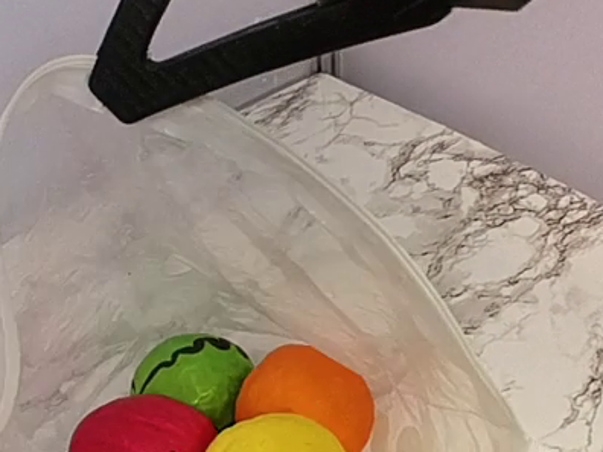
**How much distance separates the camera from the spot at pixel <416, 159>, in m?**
Estimated at 0.538 m.

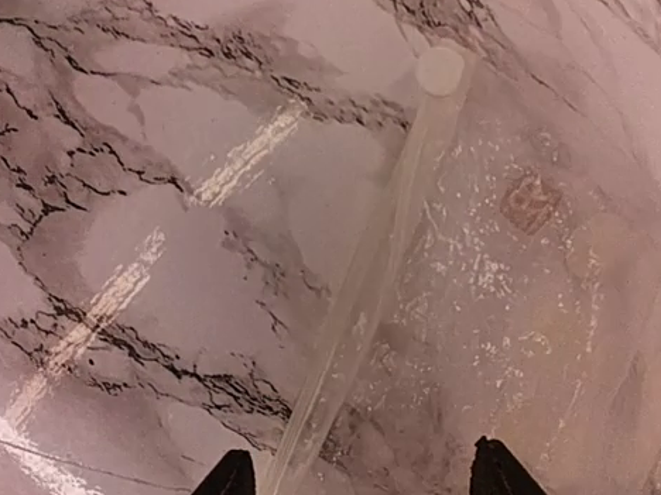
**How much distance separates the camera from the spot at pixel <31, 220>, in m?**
Estimated at 0.126 m.

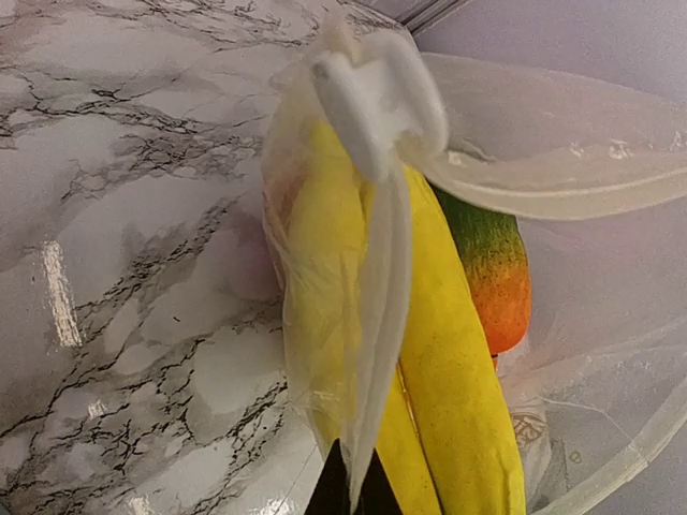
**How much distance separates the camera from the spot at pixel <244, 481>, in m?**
Estimated at 0.163 m.

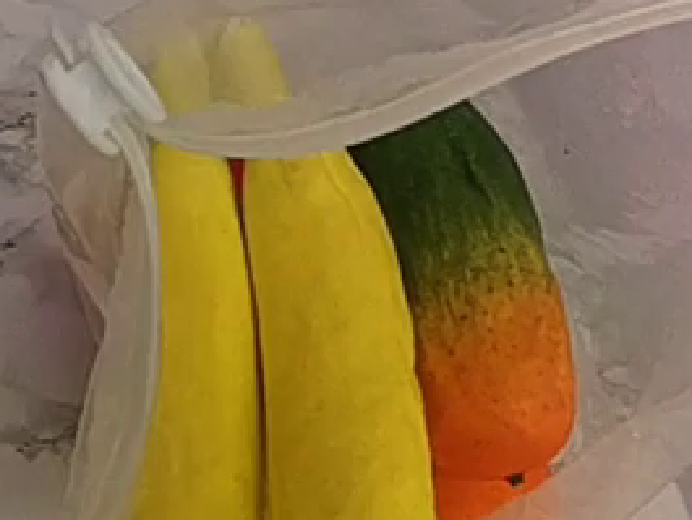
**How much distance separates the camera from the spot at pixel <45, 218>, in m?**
Estimated at 0.283 m.

